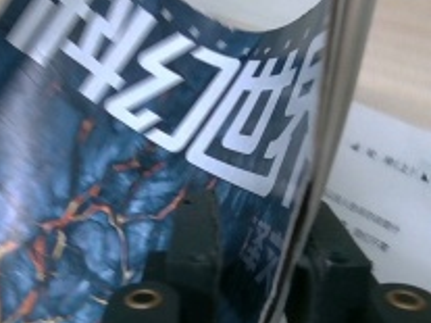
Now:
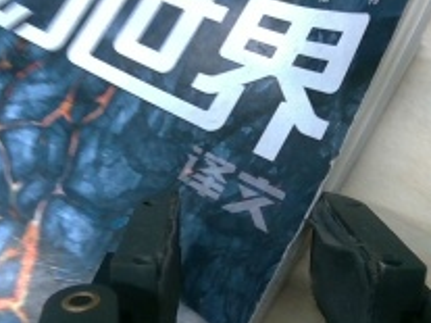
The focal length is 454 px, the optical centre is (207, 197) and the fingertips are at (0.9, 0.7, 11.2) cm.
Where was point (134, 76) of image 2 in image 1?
[231, 164]
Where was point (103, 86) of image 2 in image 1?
[208, 179]
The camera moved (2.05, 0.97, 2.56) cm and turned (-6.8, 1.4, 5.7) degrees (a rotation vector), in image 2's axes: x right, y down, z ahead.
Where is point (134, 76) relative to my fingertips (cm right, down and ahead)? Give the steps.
Same point in image 1: (231, 164)
Lens distortion: small
With the camera's turn undone = (231, 164) rotated by (6.8, -1.4, -5.7) degrees = (214, 108)
Disparity in x = 214 - 134 = 80 px
Pixels from centre = 214 - 207 = 7 px
Depth = (focal length * move right - pixels from centre * move ahead) / disparity = (454 * 2.05 - 7 * 2.56) / 80 = (930.7 - 17.92) / 80 = 912.78 / 80 = 11.4 cm
Right of the camera = (x - centre x) * depth / focal length = (134 - 207) * 11.4 / 454 = -1.8 cm
Down from the camera = (y - centre y) * depth / focal length = (76 - 197) * 11.4 / 454 = -3.0 cm
Offset = (right, down, depth) - fingertips = (-1.8, -3.0, 11.4) - (0.9, 0.7, 11.2) = (-2.7, -3.7, 0.2) cm
Would the fingertips close on that exact spot? no
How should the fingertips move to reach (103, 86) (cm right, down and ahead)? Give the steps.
Same point in image 1: (208, 179)
Lens distortion: small
With the camera's turn undone = (208, 179) rotated by (6.8, -1.4, -5.7) degrees = (192, 125)
Disparity in x = 192 - 103 = 89 px
Pixels from centre = 192 - 207 = -15 px
Depth = (focal length * move right - pixels from centre * move ahead) / disparity = (454 * 2.05 - (-15) * 2.56) / 89 = (930.7 - (-38.4)) / 89 = 969.1 / 89 = 10.9 cm
Right of the camera = (x - centre x) * depth / focal length = (103 - 207) * 10.9 / 454 = -2.5 cm
Down from the camera = (y - centre y) * depth / focal length = (86 - 197) * 10.9 / 454 = -2.7 cm
Offset = (right, down, depth) - fingertips = (-2.5, -2.7, 10.9) - (0.9, 0.7, 11.2) = (-3.4, -3.4, -0.3) cm
Would the fingertips close on that exact spot? no
